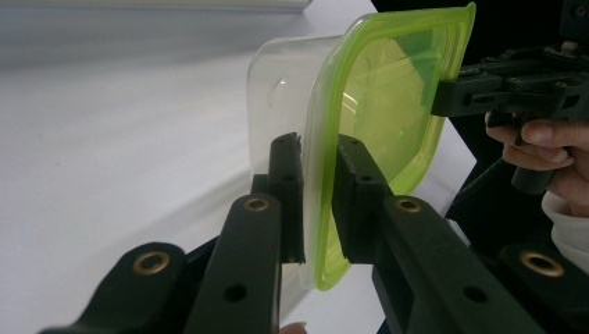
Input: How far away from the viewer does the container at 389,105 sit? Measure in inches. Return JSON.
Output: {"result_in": 7.5}
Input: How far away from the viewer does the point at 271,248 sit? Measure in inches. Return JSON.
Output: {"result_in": 2.4}
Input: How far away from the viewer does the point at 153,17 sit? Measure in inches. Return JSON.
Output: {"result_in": 8.9}
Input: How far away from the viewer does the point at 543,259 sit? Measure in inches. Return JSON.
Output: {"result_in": 2.4}
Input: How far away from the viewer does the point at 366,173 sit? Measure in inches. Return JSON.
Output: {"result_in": 3.4}
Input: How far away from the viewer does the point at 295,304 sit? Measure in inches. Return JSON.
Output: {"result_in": 8.0}
